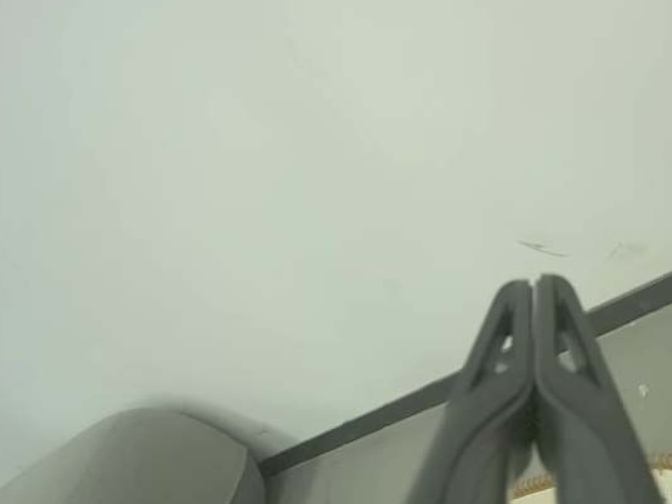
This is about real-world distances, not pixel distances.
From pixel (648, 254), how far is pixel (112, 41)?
59.1cm
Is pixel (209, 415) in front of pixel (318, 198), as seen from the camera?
No
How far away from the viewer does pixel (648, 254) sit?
64.8cm
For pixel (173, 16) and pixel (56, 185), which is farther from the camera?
Pixel (56, 185)
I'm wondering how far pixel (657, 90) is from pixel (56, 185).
70.7cm
